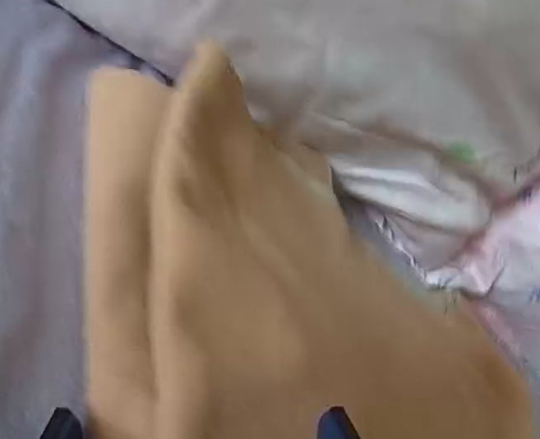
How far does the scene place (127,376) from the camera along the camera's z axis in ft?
0.37

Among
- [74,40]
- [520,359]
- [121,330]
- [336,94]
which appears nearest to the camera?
[121,330]

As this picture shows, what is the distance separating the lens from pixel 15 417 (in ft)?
0.31

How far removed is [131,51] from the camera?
0.17m

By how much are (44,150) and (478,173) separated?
222 mm

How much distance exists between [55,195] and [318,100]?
0.364 ft

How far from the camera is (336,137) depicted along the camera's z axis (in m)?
0.22

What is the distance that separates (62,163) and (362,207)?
6.90 inches

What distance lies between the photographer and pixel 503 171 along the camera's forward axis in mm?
273

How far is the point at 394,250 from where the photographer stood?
1.003ft

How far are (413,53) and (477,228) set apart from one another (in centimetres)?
15.0

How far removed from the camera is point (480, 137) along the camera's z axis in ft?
0.78

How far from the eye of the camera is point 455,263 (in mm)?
364

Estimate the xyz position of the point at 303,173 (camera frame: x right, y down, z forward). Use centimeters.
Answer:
(1.4, -2.0, 21.4)

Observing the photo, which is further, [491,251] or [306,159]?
[491,251]

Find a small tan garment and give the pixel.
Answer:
(247,353)

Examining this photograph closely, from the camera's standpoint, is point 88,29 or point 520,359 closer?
point 88,29

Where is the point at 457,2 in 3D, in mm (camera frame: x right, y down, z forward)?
(72, -83, 170)
